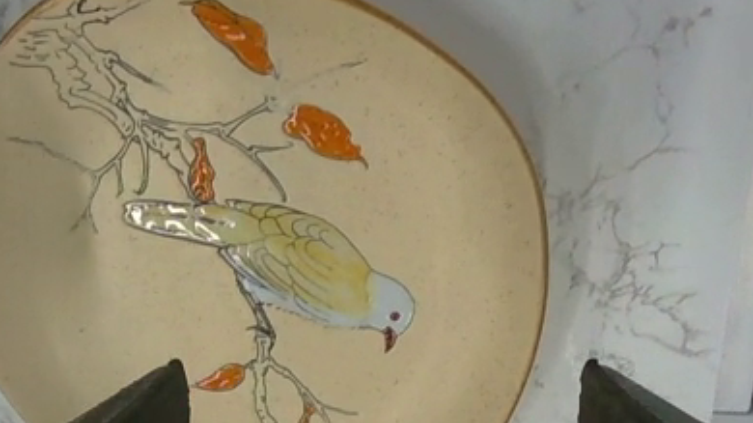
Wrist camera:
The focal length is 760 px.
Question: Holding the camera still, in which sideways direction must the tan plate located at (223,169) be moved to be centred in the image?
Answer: right

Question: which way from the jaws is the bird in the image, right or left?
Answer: left

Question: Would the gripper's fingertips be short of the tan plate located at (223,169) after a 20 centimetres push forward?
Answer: no

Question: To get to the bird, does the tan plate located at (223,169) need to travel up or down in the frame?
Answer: down

